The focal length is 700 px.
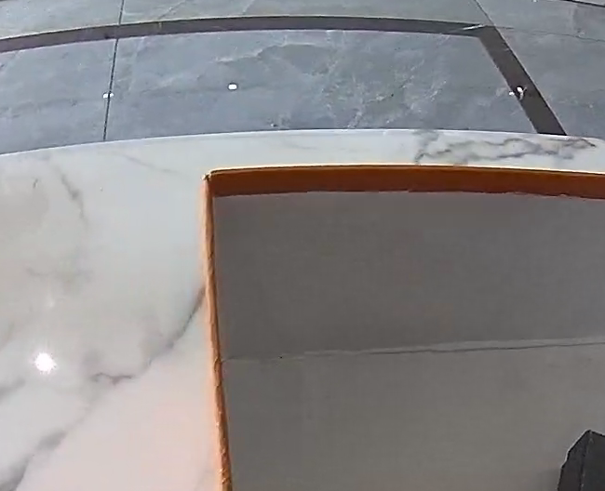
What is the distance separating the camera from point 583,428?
1.011 ft

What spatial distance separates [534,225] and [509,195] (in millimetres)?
23

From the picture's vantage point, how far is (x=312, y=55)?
4.188ft

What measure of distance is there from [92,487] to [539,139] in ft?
1.212

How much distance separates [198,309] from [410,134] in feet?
0.647

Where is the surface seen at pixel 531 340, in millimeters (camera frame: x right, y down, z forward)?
(116, 45, 337)

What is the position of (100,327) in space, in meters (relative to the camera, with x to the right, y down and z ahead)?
(-0.099, 0.038, 0.331)

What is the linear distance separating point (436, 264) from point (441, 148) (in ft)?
0.607

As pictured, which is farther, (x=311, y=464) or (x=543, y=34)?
(x=543, y=34)

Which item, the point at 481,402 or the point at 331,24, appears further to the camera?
the point at 331,24

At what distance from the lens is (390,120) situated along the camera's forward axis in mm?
1153

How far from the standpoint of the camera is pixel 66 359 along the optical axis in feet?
1.040

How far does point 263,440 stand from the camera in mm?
292

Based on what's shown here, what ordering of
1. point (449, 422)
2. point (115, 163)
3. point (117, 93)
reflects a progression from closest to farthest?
point (449, 422) → point (115, 163) → point (117, 93)

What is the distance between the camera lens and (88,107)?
1.131m

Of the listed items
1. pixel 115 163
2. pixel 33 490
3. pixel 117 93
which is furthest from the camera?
pixel 117 93

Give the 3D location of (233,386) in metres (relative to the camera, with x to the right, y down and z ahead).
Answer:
(-0.031, 0.063, 0.308)

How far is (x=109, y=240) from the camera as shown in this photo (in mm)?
371

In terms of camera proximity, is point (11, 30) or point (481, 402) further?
point (11, 30)

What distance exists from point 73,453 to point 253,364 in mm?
92

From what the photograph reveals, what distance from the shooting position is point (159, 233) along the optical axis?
0.377 metres

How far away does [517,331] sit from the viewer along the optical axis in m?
0.328

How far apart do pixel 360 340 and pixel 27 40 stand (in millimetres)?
1226
